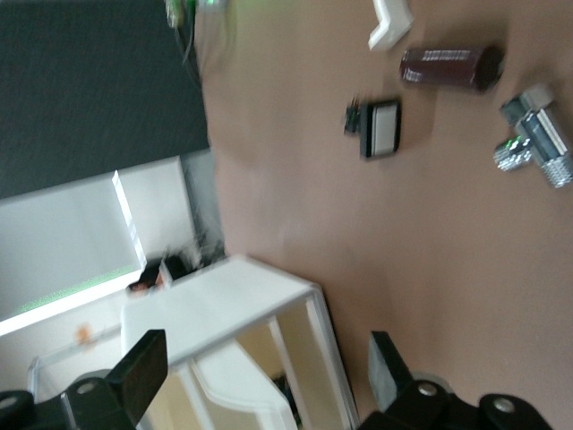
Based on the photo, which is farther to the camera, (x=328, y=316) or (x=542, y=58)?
(x=328, y=316)

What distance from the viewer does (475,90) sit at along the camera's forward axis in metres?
0.221

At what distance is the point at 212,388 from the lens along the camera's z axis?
1.299 ft

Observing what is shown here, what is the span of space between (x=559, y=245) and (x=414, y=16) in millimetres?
195

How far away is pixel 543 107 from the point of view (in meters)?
0.198

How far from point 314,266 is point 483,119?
342mm

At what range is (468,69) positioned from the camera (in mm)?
214

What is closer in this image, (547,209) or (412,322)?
(547,209)

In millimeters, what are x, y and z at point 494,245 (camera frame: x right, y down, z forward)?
(157, 21, 264)

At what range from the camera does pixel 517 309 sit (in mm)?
264

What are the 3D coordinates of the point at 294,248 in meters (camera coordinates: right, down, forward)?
(0.008, 0.050, 0.583)

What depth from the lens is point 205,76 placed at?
692mm

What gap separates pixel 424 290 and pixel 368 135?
16.4 centimetres

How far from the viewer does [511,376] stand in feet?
0.941

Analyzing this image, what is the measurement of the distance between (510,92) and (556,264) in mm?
117

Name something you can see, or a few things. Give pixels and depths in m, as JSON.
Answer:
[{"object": "dark cylinder", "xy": [447, 66], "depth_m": 0.226}, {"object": "silver fitting", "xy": [537, 144], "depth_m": 0.202}, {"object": "cabinet", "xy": [225, 304], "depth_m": 0.562}]

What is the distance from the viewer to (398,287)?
37.8 centimetres

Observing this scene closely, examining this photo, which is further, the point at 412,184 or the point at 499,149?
the point at 412,184
